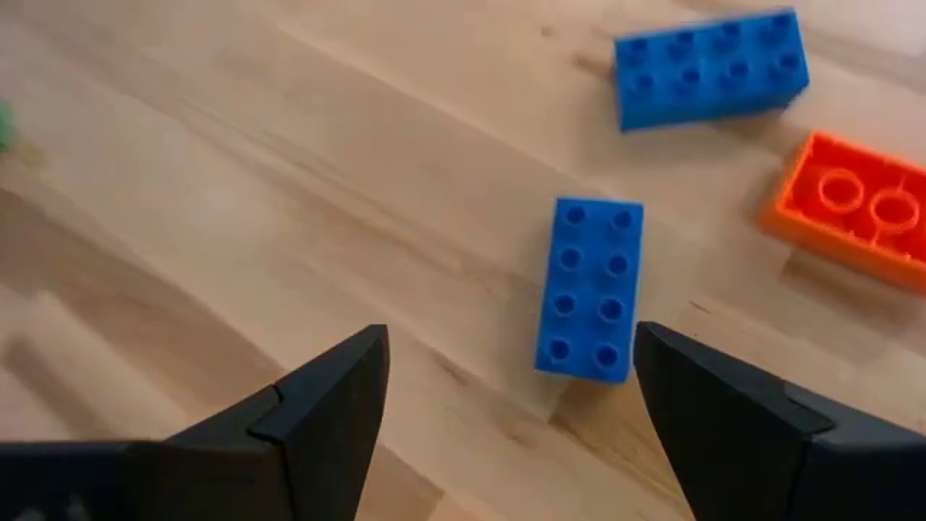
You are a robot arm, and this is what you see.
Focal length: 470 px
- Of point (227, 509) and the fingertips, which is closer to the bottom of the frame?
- Point (227, 509) is closer to the bottom edge than the fingertips.
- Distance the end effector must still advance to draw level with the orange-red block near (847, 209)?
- 54 millimetres along the approach axis.
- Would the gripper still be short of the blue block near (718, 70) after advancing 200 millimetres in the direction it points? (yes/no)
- No
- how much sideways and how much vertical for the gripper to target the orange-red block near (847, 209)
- Move 113 millimetres right and 18 millimetres up.
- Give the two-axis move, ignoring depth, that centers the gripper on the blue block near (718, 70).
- Move the gripper 81 millimetres right and 62 millimetres up.
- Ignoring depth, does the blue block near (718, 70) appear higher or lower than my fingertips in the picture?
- The blue block near (718, 70) is higher in the picture.
